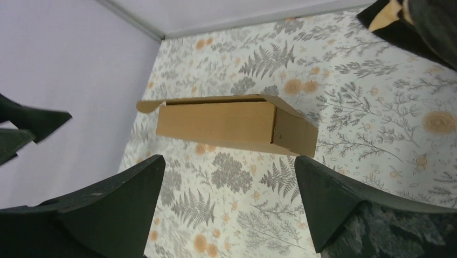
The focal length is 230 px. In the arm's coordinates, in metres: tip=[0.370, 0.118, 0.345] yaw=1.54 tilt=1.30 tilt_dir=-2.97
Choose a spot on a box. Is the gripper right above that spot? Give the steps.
Box: at (244, 122)
Spot straight below the gripper: (344, 197)
Offset right in the picture: about -0.082 m
Offset up in the picture: about 0.098 m
Picture right, in the arm's axes = (cos(yaw), sin(yaw)) = (cos(1.54), sin(1.54)) = (0.031, 1.000)
Picture up, in the arm's axes = (-sin(yaw), cos(yaw)) = (-1.000, 0.031)
Move = offset right * picture right + offset up * picture up = -0.082 * (0.031, 1.000) + 0.098 * (-1.000, 0.031) = (-0.101, -0.079) m
Goal = tip + move = (0.370, 0.118) + (-0.101, -0.079) = (0.269, 0.039) m
Distance to move = sqrt((-0.101)^2 + (-0.079)^2) = 0.128 m
Lined up (within 0.02 m)? 0.128 >= 0.02, so no
